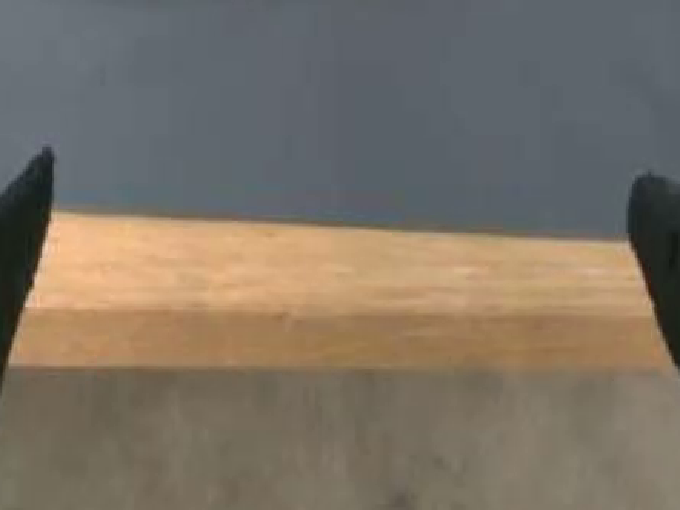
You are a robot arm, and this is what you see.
> How far from the camera would you say pixel (577, 238) is in inches? Number only.
9.5
> Camera-to-pixel (125, 146) range in inches? Number only.
9.0
> What's the z-distance of pixel (659, 102) from the camera in inches? Number only.
11.3
> Tell me the distance from the viewpoint to pixel (96, 438). Give it in inches. Number only.
40.0
> depth of pixel (210, 185)
Give it in inches. Number only.
8.9
> depth of pixel (316, 6)
Give it in inches. Number only.
11.1
> how far away is pixel (565, 62) from the camera in this shot
Give it in inches. Number only.
11.4
